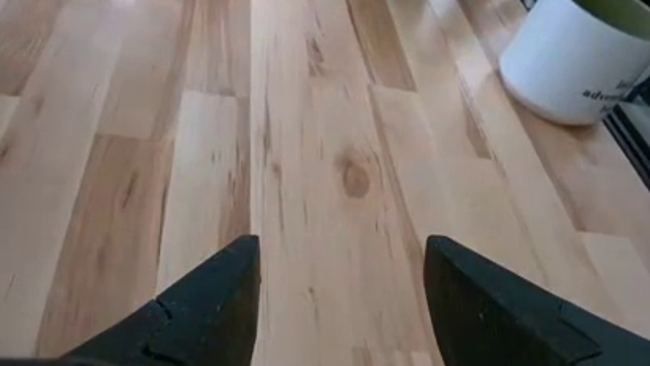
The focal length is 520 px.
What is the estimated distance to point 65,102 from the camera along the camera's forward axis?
0.29m

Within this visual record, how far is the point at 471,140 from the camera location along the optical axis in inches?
15.07

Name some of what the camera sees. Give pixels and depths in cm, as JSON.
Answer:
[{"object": "olive-lined mug", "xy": [581, 48], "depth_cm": 38.4}]

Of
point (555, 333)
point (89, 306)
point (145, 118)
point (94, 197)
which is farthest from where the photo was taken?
point (145, 118)

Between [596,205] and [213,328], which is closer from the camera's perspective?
[213,328]

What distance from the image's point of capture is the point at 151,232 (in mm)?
249

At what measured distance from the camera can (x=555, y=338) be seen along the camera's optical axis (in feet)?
0.22

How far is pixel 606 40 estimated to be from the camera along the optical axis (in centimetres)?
37.2

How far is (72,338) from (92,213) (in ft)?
0.21

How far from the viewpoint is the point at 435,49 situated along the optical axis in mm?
457

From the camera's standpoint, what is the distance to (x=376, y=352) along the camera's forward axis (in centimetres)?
24.5

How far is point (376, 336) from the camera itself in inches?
9.85

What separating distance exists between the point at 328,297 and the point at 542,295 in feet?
0.61

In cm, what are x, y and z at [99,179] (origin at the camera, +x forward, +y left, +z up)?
(26.0, 11.7, 0.2)

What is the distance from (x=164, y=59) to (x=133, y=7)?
63mm

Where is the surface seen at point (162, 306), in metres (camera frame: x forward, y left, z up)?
(0.072, 0.023, -0.018)

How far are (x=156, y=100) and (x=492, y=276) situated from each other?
26.9cm

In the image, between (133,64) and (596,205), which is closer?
(133,64)
